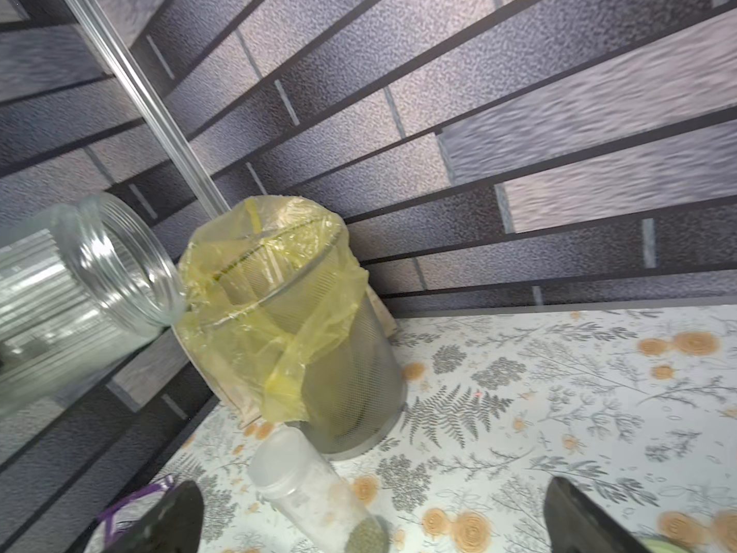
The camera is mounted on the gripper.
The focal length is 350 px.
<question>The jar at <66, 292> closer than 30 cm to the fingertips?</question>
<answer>yes</answer>
